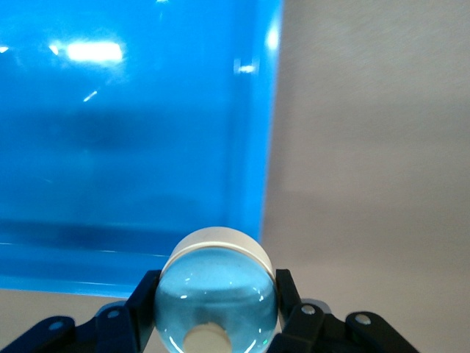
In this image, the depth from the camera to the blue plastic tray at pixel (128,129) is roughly 22 cm.
